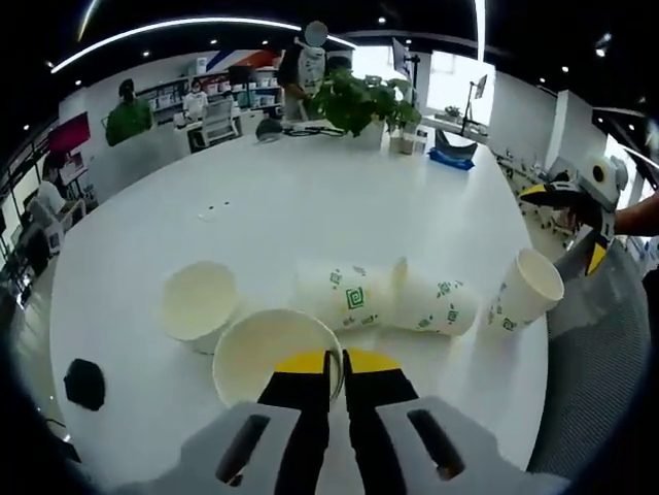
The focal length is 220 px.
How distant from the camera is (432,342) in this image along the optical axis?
196mm

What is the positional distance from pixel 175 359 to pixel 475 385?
312 mm

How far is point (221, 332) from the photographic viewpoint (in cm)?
11.7

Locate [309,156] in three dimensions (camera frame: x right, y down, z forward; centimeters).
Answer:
(-7.9, -28.3, 64.0)

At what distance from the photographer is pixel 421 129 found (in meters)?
0.716

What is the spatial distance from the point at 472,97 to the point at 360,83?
267.4 centimetres

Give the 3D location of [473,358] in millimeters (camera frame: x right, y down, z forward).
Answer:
(149, 120, 177)

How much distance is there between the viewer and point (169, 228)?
338 mm

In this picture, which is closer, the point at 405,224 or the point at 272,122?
the point at 405,224

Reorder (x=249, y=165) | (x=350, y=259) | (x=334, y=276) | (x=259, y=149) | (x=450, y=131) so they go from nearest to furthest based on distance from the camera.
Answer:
(x=334, y=276) < (x=350, y=259) < (x=249, y=165) < (x=259, y=149) < (x=450, y=131)

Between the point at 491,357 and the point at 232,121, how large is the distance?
318.0cm

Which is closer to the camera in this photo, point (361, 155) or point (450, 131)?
point (361, 155)

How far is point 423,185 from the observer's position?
50.0cm

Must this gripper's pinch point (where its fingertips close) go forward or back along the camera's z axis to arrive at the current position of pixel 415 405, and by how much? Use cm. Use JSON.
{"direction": "back", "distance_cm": 7.1}

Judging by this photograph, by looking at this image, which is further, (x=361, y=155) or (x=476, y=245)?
(x=361, y=155)

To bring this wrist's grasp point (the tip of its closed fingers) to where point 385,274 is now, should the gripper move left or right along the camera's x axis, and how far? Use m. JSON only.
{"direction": "right", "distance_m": 0.049}

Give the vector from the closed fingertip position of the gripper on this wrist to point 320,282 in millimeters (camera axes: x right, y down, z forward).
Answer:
(-9, -22, 51)

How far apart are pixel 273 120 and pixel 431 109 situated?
16.181ft

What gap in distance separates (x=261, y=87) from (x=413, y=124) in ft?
18.843

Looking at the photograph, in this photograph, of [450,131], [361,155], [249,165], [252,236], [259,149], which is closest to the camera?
[252,236]

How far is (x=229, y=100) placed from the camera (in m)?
2.126

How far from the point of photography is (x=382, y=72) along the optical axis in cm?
394.7

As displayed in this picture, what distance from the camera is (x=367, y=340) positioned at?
0.657ft

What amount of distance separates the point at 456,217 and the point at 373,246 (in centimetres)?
21.7

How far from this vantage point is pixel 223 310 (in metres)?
0.128

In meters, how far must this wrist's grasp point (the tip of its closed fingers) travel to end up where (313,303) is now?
0.046

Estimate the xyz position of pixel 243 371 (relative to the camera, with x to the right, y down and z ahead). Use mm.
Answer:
(-54, 74, 106)
